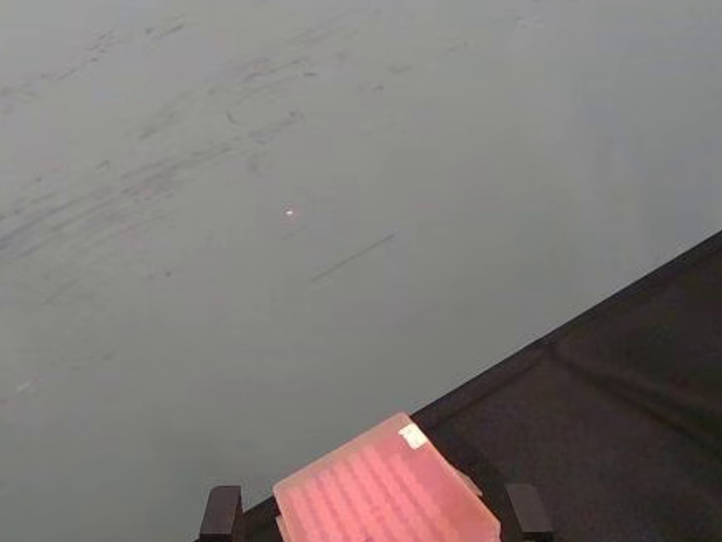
Prompt: For this image, determine the depth of the spot at (x=653, y=167).
Response: 900 millimetres

Prompt: What is the depth value of the spot at (x=172, y=364)?
Response: 702 millimetres

Prompt: Length of the straight line joining the spot at (x=653, y=167) and the spot at (x=19, y=104)?
Response: 783 millimetres

